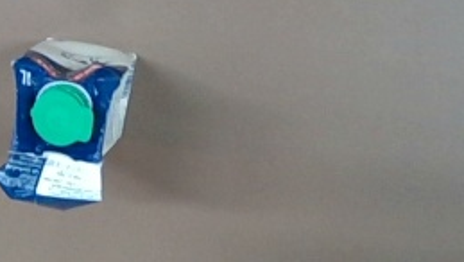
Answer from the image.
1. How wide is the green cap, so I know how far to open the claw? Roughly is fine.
3 centimeters
